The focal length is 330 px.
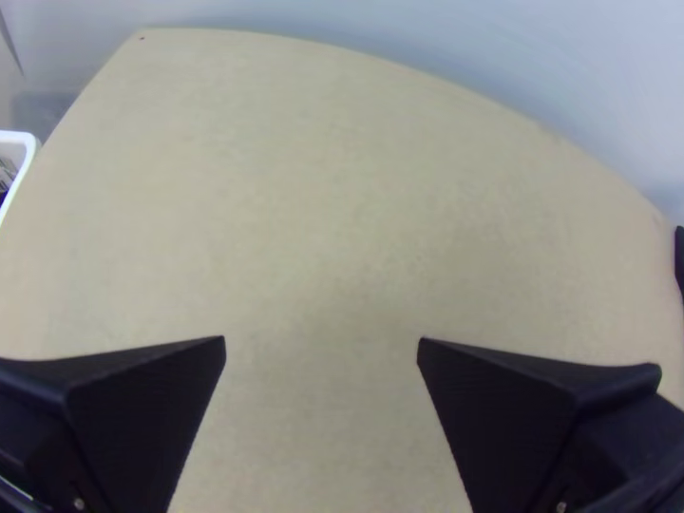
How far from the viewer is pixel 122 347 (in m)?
0.19

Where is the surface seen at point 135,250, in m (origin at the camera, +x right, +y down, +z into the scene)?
(-0.159, -0.005, 0.217)

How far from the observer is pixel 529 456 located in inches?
1.99

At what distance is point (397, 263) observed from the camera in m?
0.25

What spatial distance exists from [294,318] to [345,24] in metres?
0.35

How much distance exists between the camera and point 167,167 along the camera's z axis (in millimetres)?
247

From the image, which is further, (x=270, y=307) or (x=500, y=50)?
(x=500, y=50)

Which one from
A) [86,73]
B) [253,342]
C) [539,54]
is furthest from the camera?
[86,73]

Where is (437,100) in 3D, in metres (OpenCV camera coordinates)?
(0.113, -0.180, 0.338)

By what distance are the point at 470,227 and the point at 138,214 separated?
0.939 feet

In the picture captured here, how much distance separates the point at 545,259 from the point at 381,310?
0.620ft

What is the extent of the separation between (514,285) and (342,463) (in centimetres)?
20.8

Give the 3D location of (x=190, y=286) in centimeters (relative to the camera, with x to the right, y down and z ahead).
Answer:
(-10.8, 2.1, 21.7)

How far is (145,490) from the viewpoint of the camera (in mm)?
51

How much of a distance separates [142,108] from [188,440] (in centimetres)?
32.2

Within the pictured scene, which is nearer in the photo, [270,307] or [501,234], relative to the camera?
[270,307]

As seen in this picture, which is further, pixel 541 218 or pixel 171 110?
pixel 541 218

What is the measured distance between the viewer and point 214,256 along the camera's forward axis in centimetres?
22.8

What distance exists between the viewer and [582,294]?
0.932 feet

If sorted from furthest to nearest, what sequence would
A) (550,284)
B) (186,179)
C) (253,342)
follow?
1. (550,284)
2. (186,179)
3. (253,342)

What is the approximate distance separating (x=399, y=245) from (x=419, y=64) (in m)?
0.28

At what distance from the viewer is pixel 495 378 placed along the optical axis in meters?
0.07

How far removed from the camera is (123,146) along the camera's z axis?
0.807 feet
